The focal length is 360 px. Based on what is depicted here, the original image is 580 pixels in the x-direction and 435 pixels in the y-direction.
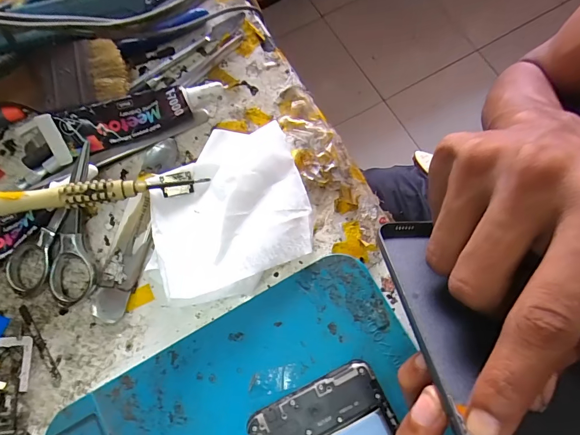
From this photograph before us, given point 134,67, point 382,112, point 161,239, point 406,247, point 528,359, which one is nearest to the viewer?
point 528,359

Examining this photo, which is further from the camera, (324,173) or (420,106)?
(420,106)

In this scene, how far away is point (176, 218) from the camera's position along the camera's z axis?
21.3 centimetres

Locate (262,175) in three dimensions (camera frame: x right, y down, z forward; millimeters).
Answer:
(-16, -25, 211)

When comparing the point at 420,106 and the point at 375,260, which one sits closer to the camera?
the point at 375,260

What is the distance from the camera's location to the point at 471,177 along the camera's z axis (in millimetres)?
138

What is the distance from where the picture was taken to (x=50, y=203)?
197 millimetres

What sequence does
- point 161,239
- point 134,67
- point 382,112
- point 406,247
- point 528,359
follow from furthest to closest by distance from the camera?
point 382,112, point 134,67, point 161,239, point 406,247, point 528,359

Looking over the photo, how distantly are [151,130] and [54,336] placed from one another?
13.4 centimetres

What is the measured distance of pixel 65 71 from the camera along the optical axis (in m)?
0.227

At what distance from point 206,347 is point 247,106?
154mm

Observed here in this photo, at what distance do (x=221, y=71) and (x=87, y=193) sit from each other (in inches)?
4.70

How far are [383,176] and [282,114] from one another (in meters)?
0.315

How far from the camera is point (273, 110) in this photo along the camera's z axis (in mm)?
240

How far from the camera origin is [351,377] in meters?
0.189

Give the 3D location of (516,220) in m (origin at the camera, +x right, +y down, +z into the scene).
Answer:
(0.077, 0.001, 0.122)

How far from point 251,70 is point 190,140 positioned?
0.216ft

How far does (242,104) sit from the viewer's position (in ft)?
0.794

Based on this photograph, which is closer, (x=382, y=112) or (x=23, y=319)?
(x=23, y=319)

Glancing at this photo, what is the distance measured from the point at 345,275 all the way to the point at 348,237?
2.3 cm

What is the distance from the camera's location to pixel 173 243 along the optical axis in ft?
0.673

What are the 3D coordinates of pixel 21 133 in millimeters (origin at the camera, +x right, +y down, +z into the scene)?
(-177, -55, 236)

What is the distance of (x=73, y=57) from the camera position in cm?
22.8
